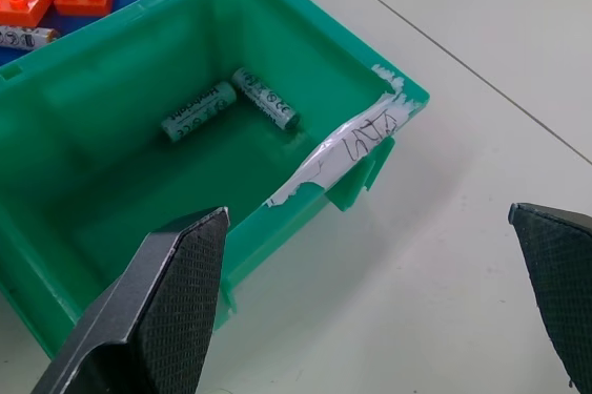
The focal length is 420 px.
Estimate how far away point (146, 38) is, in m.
0.20
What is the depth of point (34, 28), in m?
0.24
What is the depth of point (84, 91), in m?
0.19
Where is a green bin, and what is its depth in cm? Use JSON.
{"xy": [69, 288], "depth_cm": 15.3}
